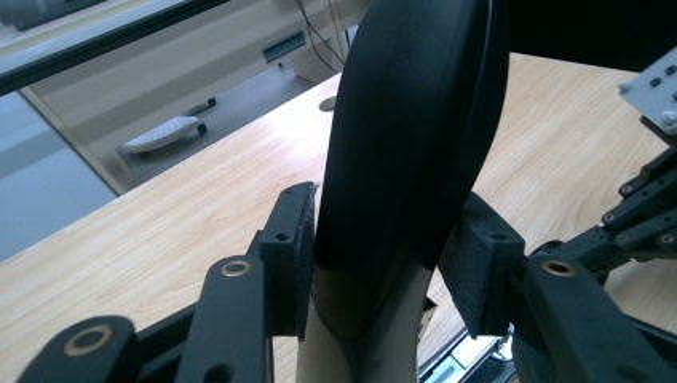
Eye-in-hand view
Prompt: ok so the surface at x=489, y=118 and the surface at x=219, y=227, which one is further away from the camera in this shot
Response: the surface at x=219, y=227

Prompt: ok so the surface at x=26, y=161 and the surface at x=245, y=230, which one is further away from the camera in this shot
Response: the surface at x=26, y=161

Prompt: ok so the surface at x=193, y=53 and the surface at x=152, y=270, which one is further away from the camera in this shot
Response: the surface at x=193, y=53

